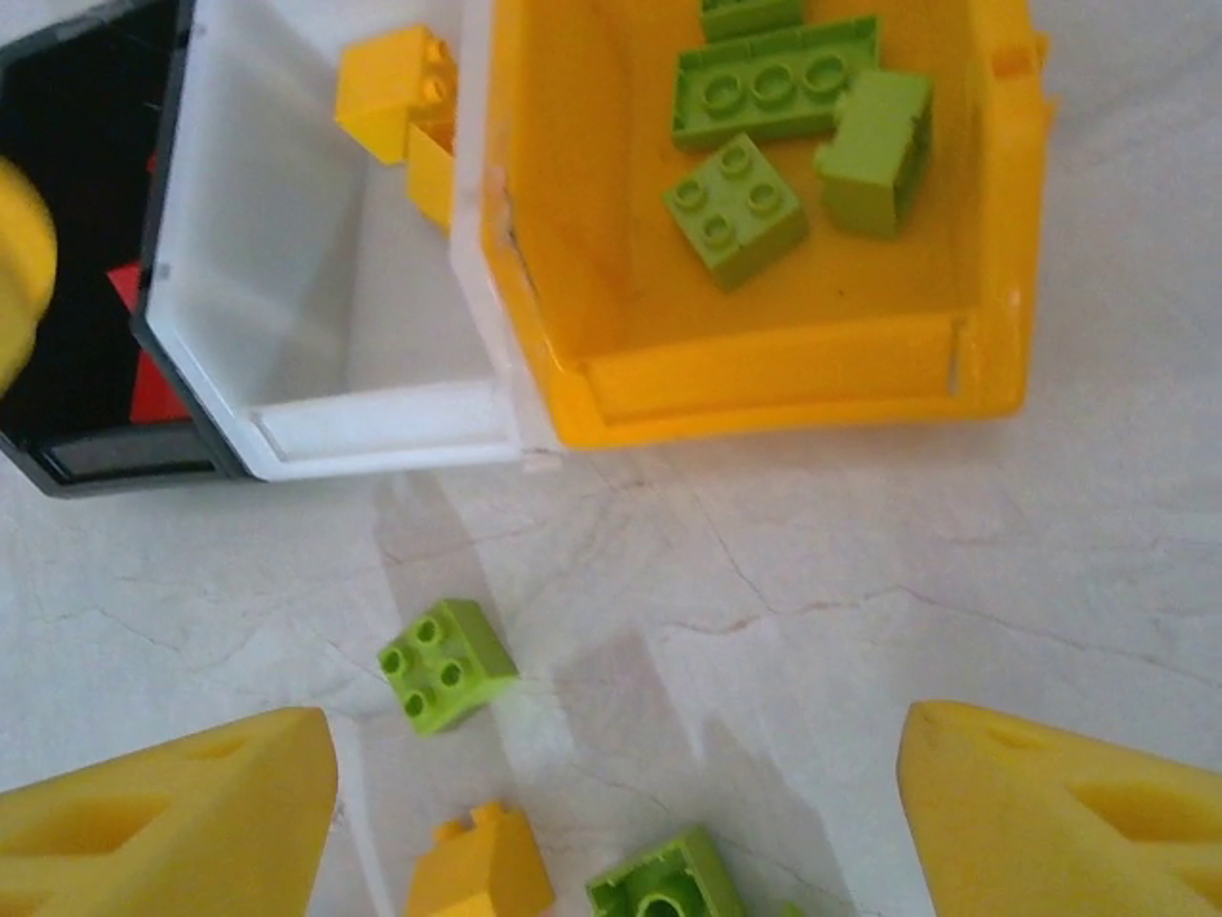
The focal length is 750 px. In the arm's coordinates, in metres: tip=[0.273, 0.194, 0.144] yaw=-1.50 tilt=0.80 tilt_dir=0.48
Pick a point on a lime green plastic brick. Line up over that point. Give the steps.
Lime green plastic brick: pixel (447, 663)
Going straight down, the gripper lands at: (792, 697)
Offset right in the image ≈ -0.099 m
Offset up in the image ≈ 0.010 m
Image right, in the arm's axes = (cos(yaw), sin(yaw)) = (cos(-1.50), sin(-1.50)) = (0.071, -0.997)
Image up, in the arm's axes = (-sin(yaw), cos(yaw)) = (0.997, 0.071)
Move = offset right · image right + offset up · image up = -0.099 · (0.071, -0.997) + 0.010 · (0.997, 0.071) = (0.003, 0.099) m
Goal = tip + move = (0.273, 0.194) + (0.003, 0.099) = (0.276, 0.293) m
Distance to move = √(0.003² + 0.099²) = 0.099 m
Already lined up (within 0.02 m)? 0.099 ≥ 0.02, so no
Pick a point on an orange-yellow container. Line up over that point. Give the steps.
Orange-yellow container: pixel (860, 329)
Going straight down, the gripper lands at: (792, 697)
Offset right in the image ≈ 0.030 m
Offset up in the image ≈ 0.085 m
Image right, in the arm's axes = (cos(yaw), sin(yaw)) = (cos(-1.50), sin(-1.50)) = (0.071, -0.997)
Image up, in the arm's axes = (-sin(yaw), cos(yaw)) = (0.997, 0.071)
Move = offset right · image right + offset up · image up = 0.030 · (0.071, -0.997) + 0.085 · (0.997, 0.071) = (0.087, -0.024) m
Goal = tip + move = (0.273, 0.194) + (0.087, -0.024) = (0.360, 0.170) m
Distance to move = √(0.087² + (-0.024)²) = 0.090 m
Already lined up (within 0.02 m)? 0.090 ≥ 0.02, so no
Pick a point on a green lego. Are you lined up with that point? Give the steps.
Green lego: pixel (875, 161)
Going straight down, the gripper lands at: (792, 697)
Offset right in the image ≈ 0.038 m
Offset up in the image ≈ 0.136 m
Image right, in the arm's axes = (cos(yaw), sin(yaw)) = (cos(-1.50), sin(-1.50)) = (0.071, -0.997)
Image up, in the arm's axes = (-sin(yaw), cos(yaw)) = (0.997, 0.071)
Move = offset right · image right + offset up · image up = 0.038 · (0.071, -0.997) + 0.136 · (0.997, 0.071) = (0.138, -0.028) m
Goal = tip + move = (0.273, 0.194) + (0.138, -0.028) = (0.411, 0.166) m
Distance to move = √(0.138² + (-0.028)²) = 0.141 m
Lined up (within 0.02 m)? 0.141 ≥ 0.02, so no
